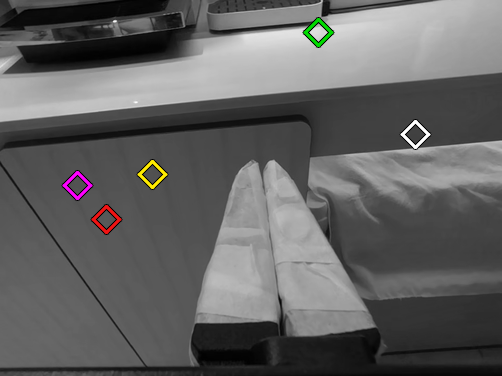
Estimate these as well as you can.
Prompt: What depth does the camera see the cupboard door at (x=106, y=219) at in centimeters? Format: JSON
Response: {"answer_cm": 50.6}

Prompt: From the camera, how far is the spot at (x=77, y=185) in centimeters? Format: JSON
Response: {"answer_cm": 45.8}

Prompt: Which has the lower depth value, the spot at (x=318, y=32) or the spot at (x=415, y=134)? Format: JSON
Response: {"answer": "spot at (x=415, y=134)"}

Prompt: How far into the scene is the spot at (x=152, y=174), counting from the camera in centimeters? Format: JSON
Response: {"answer_cm": 45.1}

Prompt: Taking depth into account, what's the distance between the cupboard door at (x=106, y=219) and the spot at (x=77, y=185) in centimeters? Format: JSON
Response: {"answer_cm": 7.4}

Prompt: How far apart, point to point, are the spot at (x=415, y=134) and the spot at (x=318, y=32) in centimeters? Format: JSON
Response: {"answer_cm": 21.8}

